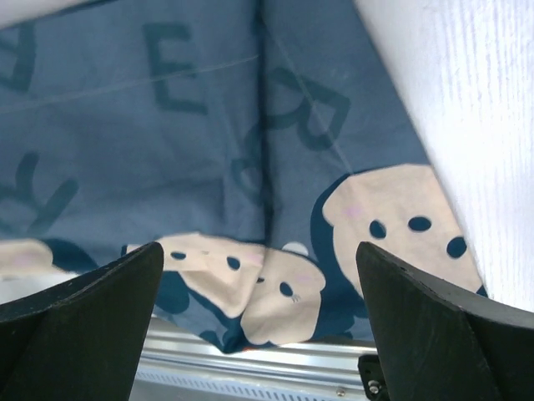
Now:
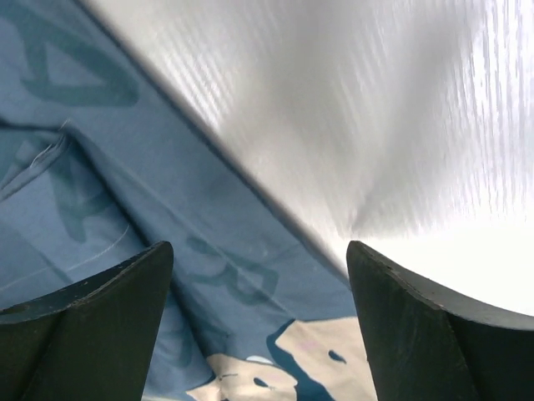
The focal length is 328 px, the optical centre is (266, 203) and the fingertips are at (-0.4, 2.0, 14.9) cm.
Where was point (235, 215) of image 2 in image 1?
[329, 33]
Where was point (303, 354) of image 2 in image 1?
[344, 225]
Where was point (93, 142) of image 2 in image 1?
out of view
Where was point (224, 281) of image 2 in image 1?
[296, 119]
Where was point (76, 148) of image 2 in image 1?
out of view
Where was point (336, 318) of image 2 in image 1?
[393, 164]
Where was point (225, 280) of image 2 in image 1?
[298, 118]
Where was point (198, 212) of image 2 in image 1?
[296, 34]
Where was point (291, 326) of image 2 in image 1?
[343, 183]
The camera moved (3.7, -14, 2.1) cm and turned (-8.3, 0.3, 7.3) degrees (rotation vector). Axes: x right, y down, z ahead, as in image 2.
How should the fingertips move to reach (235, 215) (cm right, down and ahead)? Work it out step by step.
Match in image 1: (329, 33)
Lens distortion: small
Corrected for the turn = (329, 33) rotated by (8.3, -0.3, -7.3) degrees = (306, -40)
Parallax in y = -40 - 215 = -255 px
Pixels from centre = -40 - 203 = -243 px
Depth = (focal length * move down - pixels from centre * move ahead) / parallax = (328 * (-14) - (-243) * 2.1) / (-255) = (-4592 - (-510.3)) / (-255) = -4081.7 / (-255) = 16.0 cm
Right of the camera = (x - centre x) * depth / focal length = (235 - 266) * 16.0 / 328 = -1.5 cm
Down from the camera = (y - centre y) * depth / focal length = (215 - 203) * 16.0 / 328 = 0.6 cm
Offset = (right, down, depth) - fingertips = (-1.5, 0.6, 16.0) - (-0.4, 2.0, 14.9) = (-1.1, -1.4, 1.1) cm
Between the fingers? no
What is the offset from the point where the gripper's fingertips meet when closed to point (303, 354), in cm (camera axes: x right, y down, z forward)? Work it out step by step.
Match in image 1: (344, 225)
Lens distortion: small
Corrected for the turn = (344, 225) rotated by (8.3, -0.3, -7.3) degrees = (342, 168)
Parallax in y = 168 - 354 = -186 px
Pixels from centre = 168 - 203 = -35 px
Depth = (focal length * move down - pixels from centre * move ahead) / parallax = (328 * (-14) - (-35) * 2.1) / (-186) = (-4592 - (-73.5)) / (-186) = -4518.5 / (-186) = 24.3 cm
Right of the camera = (x - centre x) * depth / focal length = (303 - 266) * 24.3 / 328 = 2.7 cm
Down from the camera = (y - centre y) * depth / focal length = (354 - 203) * 24.3 / 328 = 11.2 cm
Offset = (right, down, depth) - fingertips = (2.7, 11.2, 24.3) - (-0.4, 2.0, 14.9) = (3.1, 9.2, 9.4) cm
Between the fingers? no
